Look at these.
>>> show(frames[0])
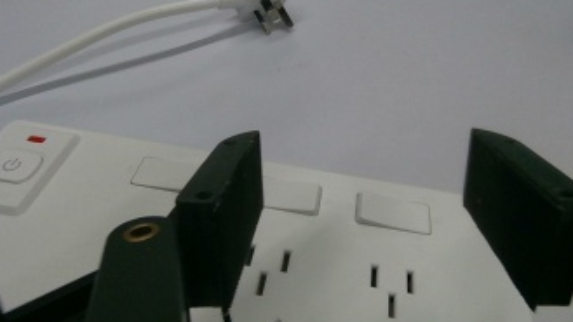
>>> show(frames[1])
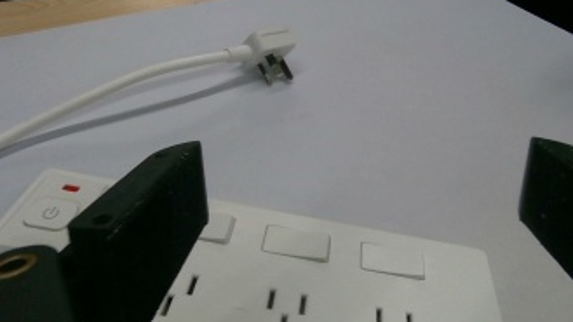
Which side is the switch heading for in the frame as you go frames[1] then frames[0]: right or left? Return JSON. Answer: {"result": "right"}
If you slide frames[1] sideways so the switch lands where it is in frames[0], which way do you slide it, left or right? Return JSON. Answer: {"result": "right"}
